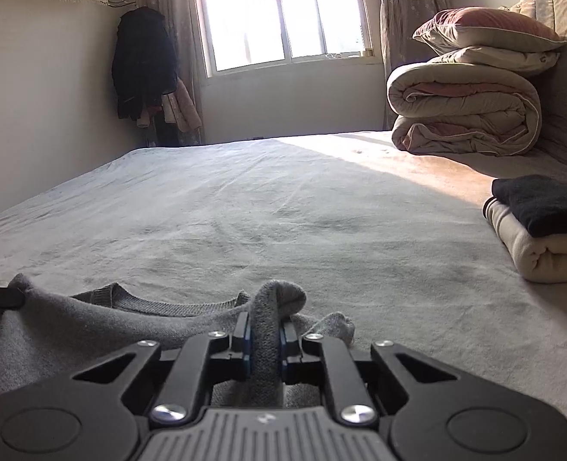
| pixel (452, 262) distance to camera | 0.31 m |
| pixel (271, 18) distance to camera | 2.22 m |
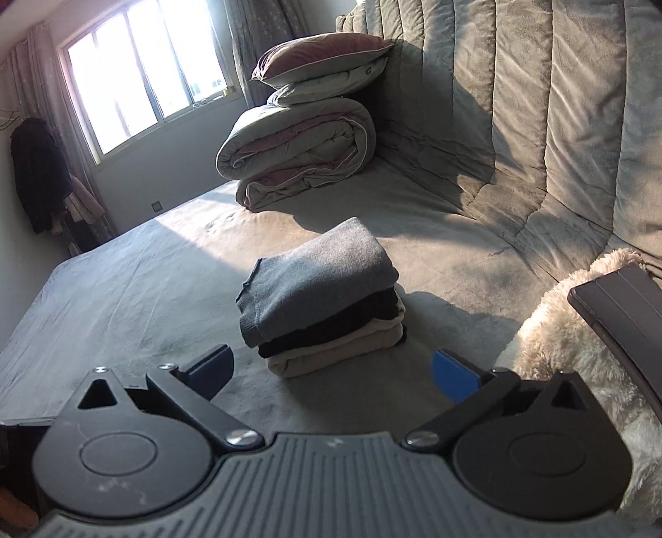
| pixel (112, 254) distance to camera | 1.16 m |
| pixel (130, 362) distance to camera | 0.51 m |
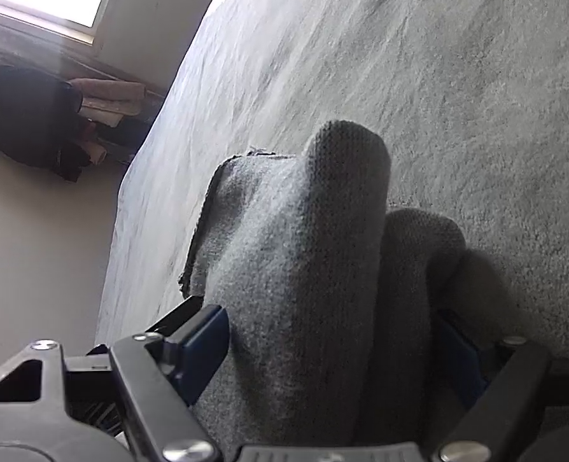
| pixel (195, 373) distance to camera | 0.11 m |
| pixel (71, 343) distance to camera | 1.96 m |
